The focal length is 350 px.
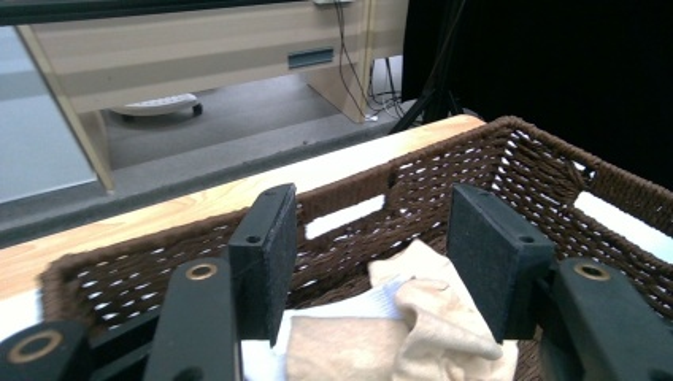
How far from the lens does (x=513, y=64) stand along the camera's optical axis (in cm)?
135.4

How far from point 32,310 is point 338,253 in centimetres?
26.9

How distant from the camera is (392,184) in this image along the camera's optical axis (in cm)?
29.0

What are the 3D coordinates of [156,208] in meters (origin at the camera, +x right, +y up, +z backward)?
(-0.218, -0.022, -0.415)

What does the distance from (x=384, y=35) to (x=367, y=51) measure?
4.35 inches

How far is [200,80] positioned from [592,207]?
132.1 cm

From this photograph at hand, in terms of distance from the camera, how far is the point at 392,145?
531 millimetres

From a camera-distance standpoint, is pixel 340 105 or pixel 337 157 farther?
pixel 340 105

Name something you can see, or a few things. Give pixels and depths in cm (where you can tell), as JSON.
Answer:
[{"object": "beige socks", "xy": [397, 337]}, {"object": "wicker basket", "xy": [510, 169], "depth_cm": 34.6}]

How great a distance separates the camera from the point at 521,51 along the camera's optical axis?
130.9 cm

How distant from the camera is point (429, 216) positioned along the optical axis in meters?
0.342

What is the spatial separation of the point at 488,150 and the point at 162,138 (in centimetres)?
166.2

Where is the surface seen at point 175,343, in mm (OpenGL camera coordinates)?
(-23, -22, -49)

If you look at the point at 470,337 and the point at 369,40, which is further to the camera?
the point at 369,40

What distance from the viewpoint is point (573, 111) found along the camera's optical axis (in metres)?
1.213

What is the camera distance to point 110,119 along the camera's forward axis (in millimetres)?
1779

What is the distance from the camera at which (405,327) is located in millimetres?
242

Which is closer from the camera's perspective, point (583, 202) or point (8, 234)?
point (583, 202)
